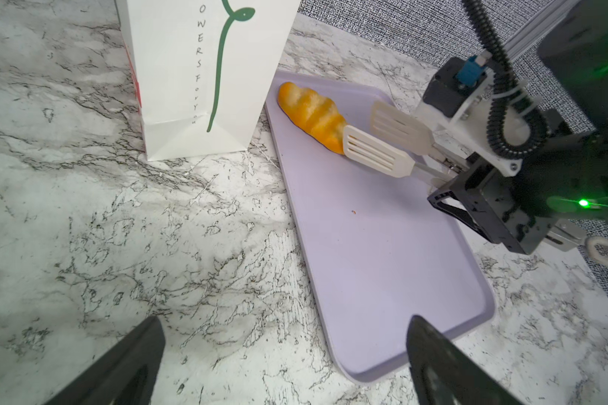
Quick one: is the lilac tray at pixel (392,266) leftward of the tool tip? (Y/N)

N

Operator question: is the white paper bag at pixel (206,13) to the gripper's left in this view? (Y/N)

Y

How far forward must the end effector still travel before its fingertips draw even with the lilac tray in cm? Just the number.

17

Is moving up or moving down in the wrist cam view what aims the gripper at the white paper bag?

up

